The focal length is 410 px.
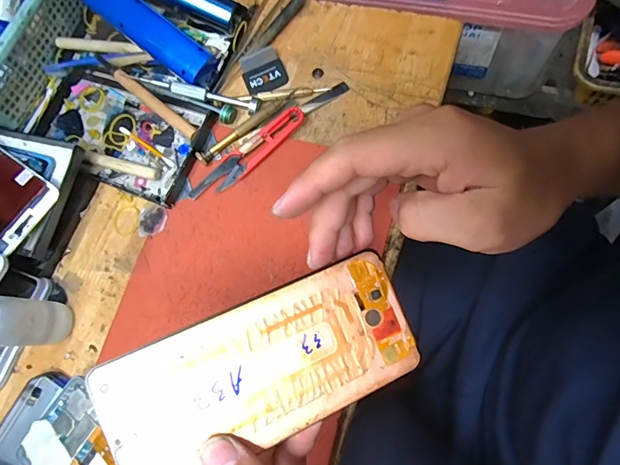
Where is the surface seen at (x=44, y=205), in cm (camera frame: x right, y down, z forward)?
(-21.6, -2.2, 33.6)

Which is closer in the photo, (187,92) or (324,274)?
(324,274)

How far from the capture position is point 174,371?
0.19m

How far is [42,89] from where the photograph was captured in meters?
0.42

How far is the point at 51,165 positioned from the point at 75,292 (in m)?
0.11

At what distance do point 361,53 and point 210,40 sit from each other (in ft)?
0.50

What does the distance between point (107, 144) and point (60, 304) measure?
0.15 meters

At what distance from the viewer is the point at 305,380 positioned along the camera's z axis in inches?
8.23

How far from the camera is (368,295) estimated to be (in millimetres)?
222

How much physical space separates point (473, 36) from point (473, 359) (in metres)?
0.35

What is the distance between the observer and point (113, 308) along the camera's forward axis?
35.5cm

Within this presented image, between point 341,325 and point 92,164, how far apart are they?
299 mm

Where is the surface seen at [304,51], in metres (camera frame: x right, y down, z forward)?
(-0.005, -0.175, 0.400)

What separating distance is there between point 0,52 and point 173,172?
17.8cm

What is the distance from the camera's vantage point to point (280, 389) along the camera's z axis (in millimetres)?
205

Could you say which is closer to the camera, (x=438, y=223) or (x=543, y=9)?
(x=438, y=223)

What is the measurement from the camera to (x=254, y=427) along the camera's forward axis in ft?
0.65

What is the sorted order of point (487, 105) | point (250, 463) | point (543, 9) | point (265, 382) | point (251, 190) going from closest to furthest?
point (250, 463) → point (265, 382) → point (251, 190) → point (543, 9) → point (487, 105)

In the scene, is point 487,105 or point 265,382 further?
point 487,105

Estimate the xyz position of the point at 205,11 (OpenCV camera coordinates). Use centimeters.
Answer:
(-10.0, -21.2, 39.6)

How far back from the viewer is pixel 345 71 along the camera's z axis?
0.39 meters

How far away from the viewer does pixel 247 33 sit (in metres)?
0.41

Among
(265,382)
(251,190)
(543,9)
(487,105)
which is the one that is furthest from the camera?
(487,105)
